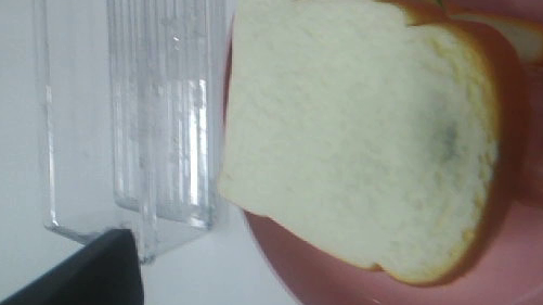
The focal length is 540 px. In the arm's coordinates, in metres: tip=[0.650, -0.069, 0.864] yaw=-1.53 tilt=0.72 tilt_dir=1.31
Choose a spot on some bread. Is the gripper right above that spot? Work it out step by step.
Bread: pixel (377, 114)
Where the gripper would land: (472, 188)
Gap right in the picture ~ -0.036 m
Gap up in the picture ~ 0.020 m
Picture right, in the arm's axes = (cos(yaw), sin(yaw)) = (cos(-1.53), sin(-1.53)) = (0.041, -0.999)
Picture up, in the arm's axes = (-sin(yaw), cos(yaw)) = (0.999, 0.041)
Move = gap right * picture right + gap up * picture up = -0.036 * (0.041, -0.999) + 0.020 * (0.999, 0.041) = (0.019, 0.037) m
Target = tip + move = (0.650, -0.069) + (0.019, 0.037) = (0.669, -0.032) m
Distance to move = sqrt(0.019**2 + 0.037**2) = 0.042 m
Lined up (within 0.02 m)? 0.042 >= 0.02, so no
